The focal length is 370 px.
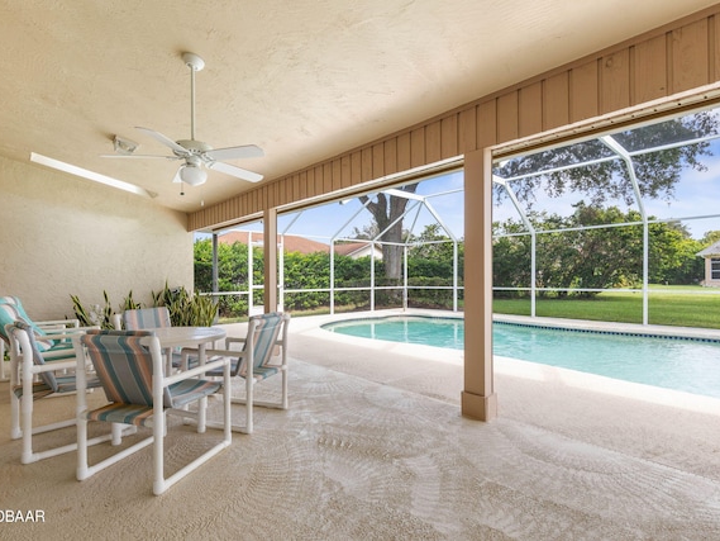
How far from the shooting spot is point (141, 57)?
9.02 ft

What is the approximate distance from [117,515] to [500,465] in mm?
2218

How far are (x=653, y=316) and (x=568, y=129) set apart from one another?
12.1 m

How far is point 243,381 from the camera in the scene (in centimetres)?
426

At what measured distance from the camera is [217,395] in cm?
387

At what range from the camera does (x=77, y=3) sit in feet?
7.38

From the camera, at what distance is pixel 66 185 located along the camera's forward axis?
6819mm

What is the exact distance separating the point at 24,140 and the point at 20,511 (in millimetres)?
5292

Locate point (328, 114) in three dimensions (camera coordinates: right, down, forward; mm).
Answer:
(-302, -1466, 3496)

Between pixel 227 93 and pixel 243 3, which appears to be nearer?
pixel 243 3

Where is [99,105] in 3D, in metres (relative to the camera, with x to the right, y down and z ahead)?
(-2.61, -1.65, 3.64)

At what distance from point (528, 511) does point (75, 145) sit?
20.9 ft

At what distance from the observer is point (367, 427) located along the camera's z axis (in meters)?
2.99

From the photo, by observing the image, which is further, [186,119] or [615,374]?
[615,374]

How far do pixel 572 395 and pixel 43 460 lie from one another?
4.45 meters

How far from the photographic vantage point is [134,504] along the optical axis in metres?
1.96

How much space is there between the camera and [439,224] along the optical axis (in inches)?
465

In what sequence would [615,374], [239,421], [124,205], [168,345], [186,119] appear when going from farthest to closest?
[124,205] → [615,374] → [186,119] → [239,421] → [168,345]

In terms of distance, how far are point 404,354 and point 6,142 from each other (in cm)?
667

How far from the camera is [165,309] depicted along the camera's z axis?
13.0 ft

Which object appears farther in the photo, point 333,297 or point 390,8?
point 333,297

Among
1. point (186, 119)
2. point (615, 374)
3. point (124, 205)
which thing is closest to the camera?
point (186, 119)

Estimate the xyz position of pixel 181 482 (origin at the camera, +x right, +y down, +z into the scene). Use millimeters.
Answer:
(-1066, 1261, 2182)
